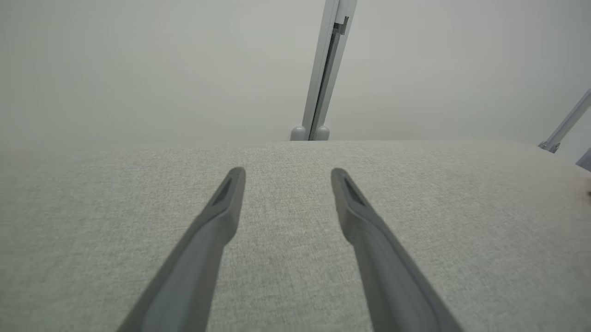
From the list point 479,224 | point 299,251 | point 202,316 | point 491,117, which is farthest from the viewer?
point 491,117

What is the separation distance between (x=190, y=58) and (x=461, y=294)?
1.714 ft

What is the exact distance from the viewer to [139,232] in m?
0.15

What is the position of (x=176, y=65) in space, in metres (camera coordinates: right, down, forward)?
(-0.234, -0.189, 0.442)

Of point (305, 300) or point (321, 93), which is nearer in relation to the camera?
point (305, 300)

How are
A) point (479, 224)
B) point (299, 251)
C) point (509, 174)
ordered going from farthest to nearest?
point (509, 174) → point (479, 224) → point (299, 251)

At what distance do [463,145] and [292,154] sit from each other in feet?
0.98

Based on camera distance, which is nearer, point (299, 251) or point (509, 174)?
point (299, 251)

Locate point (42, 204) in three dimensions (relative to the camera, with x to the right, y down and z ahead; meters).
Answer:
(-0.193, 0.034, 0.163)

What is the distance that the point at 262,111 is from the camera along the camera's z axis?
54.6cm

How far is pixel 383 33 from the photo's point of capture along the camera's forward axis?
0.50 meters

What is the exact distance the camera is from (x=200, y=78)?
1.536ft

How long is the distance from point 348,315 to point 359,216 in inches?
3.41

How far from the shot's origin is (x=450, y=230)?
19.0cm

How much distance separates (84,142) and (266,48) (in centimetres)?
44.8

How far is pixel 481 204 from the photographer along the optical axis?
0.742 ft

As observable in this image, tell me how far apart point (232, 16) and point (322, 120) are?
1.029 ft

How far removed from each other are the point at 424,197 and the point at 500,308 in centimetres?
10.4

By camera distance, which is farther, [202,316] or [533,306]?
[533,306]

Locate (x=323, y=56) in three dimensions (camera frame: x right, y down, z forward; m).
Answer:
(0.066, -0.236, 0.506)

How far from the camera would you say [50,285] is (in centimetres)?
11.7

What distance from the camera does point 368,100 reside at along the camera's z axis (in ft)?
1.97

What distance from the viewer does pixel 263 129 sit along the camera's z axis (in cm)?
57.4
